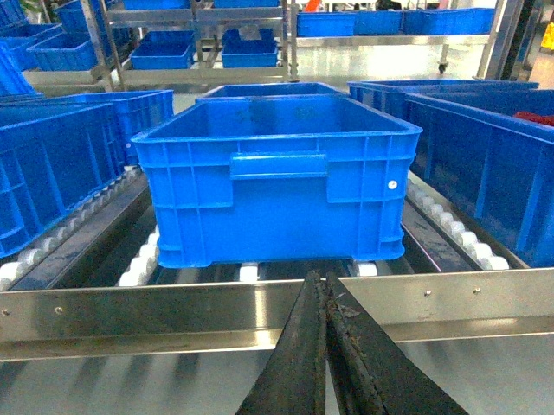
How much is the distance from the blue crate located at (x=277, y=181) to the spot at pixel (x=500, y=229)? -> Approx. 329 mm.
How far off is the spot at pixel (x=407, y=220) from whoever took this picture? -> Approx. 549 mm.
depth of the spot at pixel (x=333, y=195) -> Approx. 397 mm.
Find the depth of the blue crate located at (x=277, y=181). -> Approx. 386 mm.
